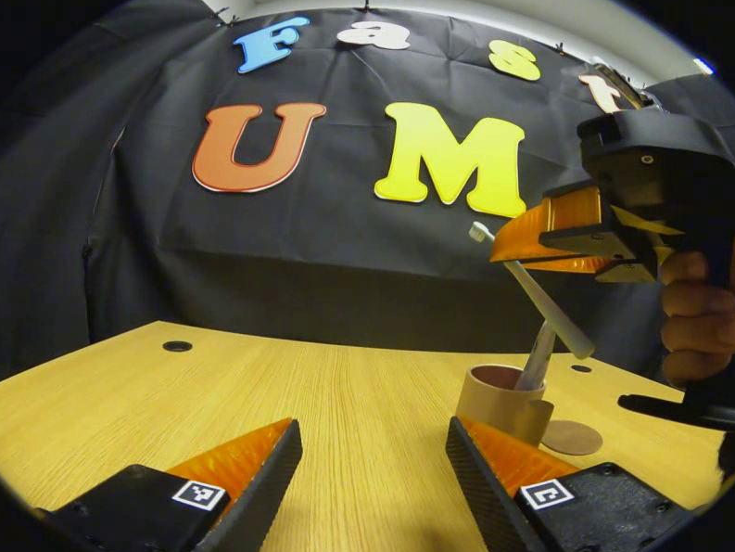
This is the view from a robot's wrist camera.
What's the difference between how far the tabletop at (345,426) is and how far the toothpaste at (535,363) is from the camera (cm)? Answer in JSON.
Answer: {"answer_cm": 6.4}
Is distance camera to the coaster at (571,439) smaller than 11 centimetres? Answer in JSON.
Answer: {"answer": false}
Find the distance between point (317,314) and the camera. (in cm) Answer in JSON.
Answer: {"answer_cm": 56.5}
how far the coaster at (571,439) from the tabletop at (345,426)
(in cm) Answer in JSON.
Answer: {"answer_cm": 24.7}
Range to the cup at (499,400) (cm)? Answer in JSON.
Answer: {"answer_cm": 17.9}
Measure the cup at (499,400) to the toothpaste at (535,363), straight line. (in cm) Answer in JSON.
Answer: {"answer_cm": 4.3}
Seen from the camera, which is farther off, point (246,382) or point (227,291)? Answer in JSON.
Answer: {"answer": "point (227,291)"}
